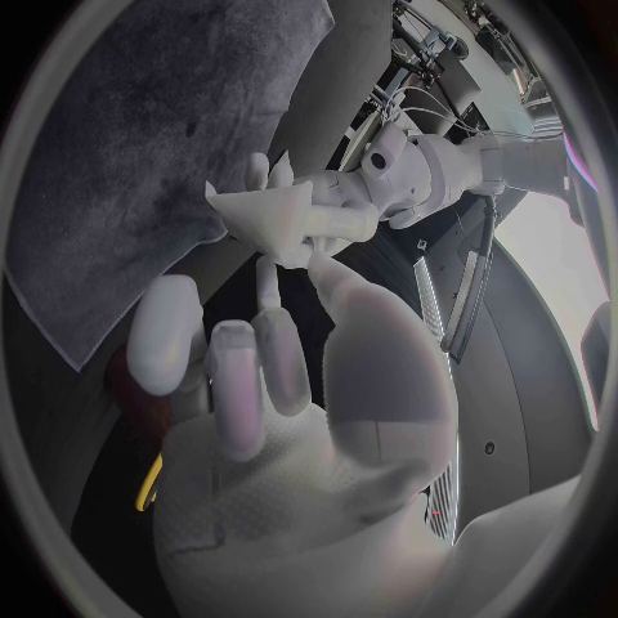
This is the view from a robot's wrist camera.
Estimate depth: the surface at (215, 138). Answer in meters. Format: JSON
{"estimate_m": 0.13}
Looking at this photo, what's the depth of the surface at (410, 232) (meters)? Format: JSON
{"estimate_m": 2.29}
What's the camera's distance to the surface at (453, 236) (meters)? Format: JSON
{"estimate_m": 1.85}
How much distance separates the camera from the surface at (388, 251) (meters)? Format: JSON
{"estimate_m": 2.10}
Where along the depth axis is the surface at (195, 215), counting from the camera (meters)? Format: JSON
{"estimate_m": 0.17}
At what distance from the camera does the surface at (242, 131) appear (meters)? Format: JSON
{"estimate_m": 0.15}
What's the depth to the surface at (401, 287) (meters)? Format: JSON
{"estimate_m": 1.84}
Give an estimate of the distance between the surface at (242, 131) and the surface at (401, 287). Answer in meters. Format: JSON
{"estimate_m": 2.08}
